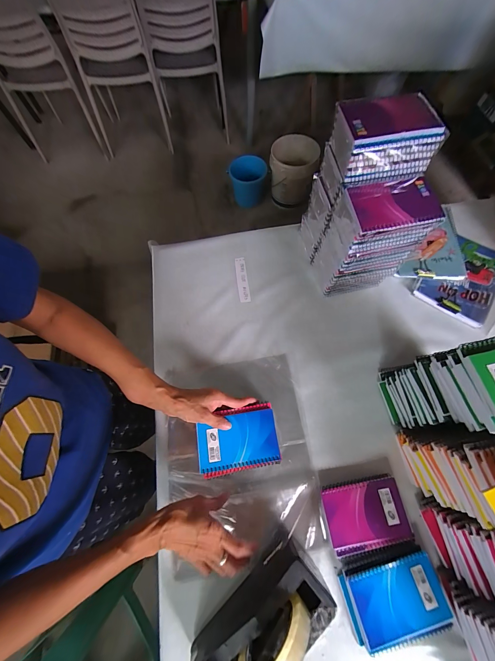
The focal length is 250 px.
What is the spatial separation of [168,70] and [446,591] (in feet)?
9.439

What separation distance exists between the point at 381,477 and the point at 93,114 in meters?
2.697

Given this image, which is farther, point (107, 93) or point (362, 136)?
point (107, 93)

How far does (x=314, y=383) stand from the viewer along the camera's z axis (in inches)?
20.00

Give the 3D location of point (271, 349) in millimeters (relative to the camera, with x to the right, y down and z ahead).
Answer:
(50, 40, 536)

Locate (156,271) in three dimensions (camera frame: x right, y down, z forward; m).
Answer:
(-0.221, -0.142, 0.609)

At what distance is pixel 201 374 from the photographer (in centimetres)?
51.0

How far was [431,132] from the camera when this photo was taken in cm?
35.2

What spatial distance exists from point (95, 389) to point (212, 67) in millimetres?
2308

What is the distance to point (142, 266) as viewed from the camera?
5.463 ft

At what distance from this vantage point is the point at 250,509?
43.1 centimetres

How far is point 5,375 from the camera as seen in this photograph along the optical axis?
9.37 inches

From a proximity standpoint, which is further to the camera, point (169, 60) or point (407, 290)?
point (169, 60)

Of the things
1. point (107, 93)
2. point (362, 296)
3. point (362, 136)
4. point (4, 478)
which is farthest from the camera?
point (107, 93)

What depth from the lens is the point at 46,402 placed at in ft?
0.937

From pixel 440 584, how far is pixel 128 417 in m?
0.633

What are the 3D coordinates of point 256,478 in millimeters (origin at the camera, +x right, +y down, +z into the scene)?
(15, 265, 449)

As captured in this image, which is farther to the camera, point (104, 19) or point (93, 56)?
point (93, 56)

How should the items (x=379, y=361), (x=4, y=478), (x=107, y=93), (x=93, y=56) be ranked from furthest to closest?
(x=107, y=93), (x=93, y=56), (x=379, y=361), (x=4, y=478)

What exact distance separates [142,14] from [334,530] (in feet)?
8.364

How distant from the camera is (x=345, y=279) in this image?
503mm

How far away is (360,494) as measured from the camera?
16.68 inches

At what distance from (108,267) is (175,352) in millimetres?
1431
